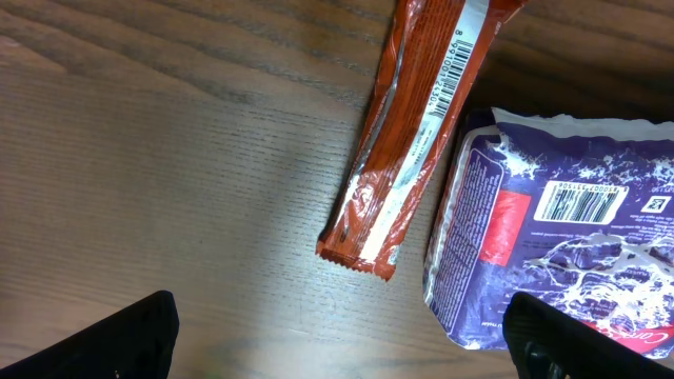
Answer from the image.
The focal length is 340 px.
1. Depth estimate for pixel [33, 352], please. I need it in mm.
Roughly 299 millimetres.
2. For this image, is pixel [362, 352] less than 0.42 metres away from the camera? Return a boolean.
True
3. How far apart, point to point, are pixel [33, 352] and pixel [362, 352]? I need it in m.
The distance is about 0.290 metres.
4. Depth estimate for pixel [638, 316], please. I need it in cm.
16.9 centimetres.
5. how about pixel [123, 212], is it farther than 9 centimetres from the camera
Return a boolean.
True
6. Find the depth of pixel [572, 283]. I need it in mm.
The depth is 159 millimetres.
